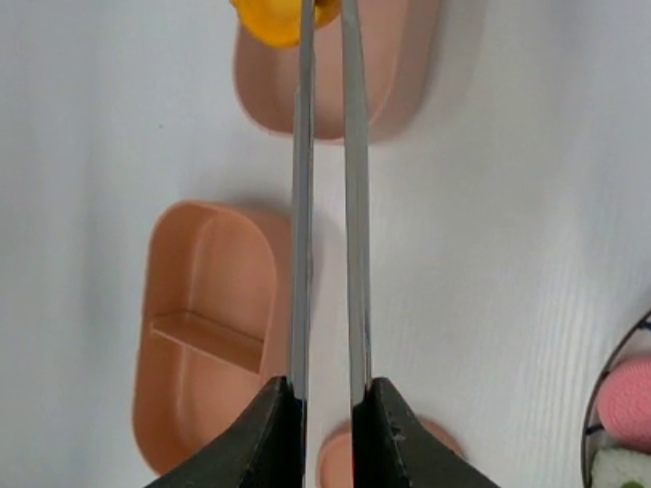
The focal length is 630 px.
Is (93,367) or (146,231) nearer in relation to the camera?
(146,231)

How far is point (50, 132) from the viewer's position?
1.675ft

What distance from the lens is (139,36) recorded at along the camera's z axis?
0.452 meters

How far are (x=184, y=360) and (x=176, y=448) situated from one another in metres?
0.063

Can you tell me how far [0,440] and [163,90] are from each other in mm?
374

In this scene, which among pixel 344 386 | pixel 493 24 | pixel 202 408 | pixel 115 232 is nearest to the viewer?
pixel 493 24

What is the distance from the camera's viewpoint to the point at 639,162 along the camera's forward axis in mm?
289

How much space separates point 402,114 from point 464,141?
3.6cm

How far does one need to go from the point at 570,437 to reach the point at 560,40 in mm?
196

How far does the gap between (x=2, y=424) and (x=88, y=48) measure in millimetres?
350

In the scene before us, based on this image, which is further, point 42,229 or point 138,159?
point 42,229

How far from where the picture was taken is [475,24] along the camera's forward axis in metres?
0.327

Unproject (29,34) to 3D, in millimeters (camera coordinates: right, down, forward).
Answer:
(-234, -165, 516)

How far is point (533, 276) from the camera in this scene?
1.038ft

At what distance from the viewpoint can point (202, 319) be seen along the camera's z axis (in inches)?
16.98

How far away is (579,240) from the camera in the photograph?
30.3 centimetres

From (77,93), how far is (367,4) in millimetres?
251

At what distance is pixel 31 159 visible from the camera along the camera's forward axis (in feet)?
1.727

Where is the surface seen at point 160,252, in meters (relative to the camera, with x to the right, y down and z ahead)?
(-0.105, 0.006, 0.406)

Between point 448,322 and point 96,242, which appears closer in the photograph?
point 448,322

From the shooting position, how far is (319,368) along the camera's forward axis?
0.388m

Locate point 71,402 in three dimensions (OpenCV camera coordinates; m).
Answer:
(-0.213, 0.133, 0.520)

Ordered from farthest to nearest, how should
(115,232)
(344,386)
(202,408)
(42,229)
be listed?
1. (42,229)
2. (115,232)
3. (202,408)
4. (344,386)
